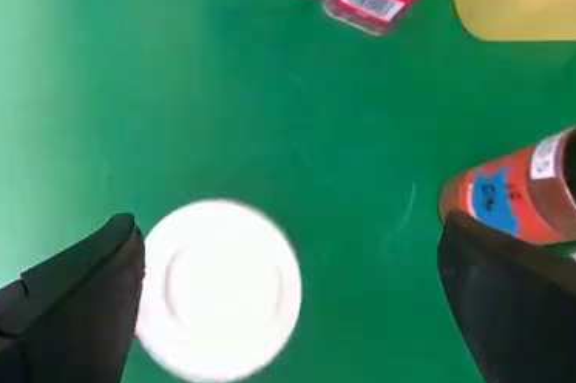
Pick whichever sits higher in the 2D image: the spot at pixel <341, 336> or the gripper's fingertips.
the gripper's fingertips
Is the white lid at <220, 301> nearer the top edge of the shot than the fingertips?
no
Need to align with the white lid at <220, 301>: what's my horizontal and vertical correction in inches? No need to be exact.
left: 1 in, down: 1 in
